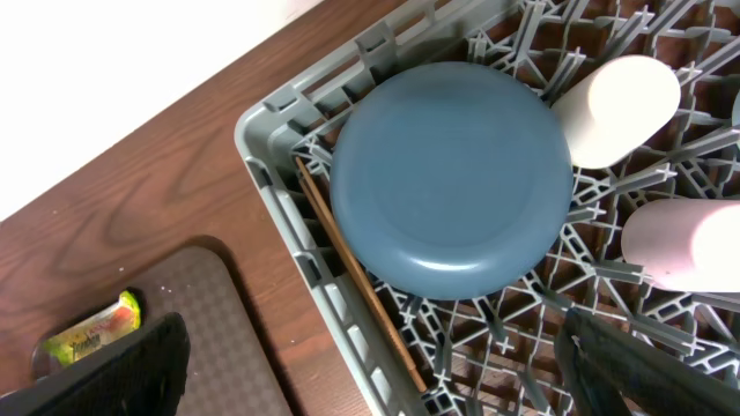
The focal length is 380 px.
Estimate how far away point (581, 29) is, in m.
0.356
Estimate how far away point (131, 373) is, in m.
0.075
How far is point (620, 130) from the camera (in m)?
0.258
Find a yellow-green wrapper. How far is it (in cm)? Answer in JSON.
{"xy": [113, 322], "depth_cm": 44.3}
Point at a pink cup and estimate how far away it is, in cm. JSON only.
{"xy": [682, 231], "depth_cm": 25.0}
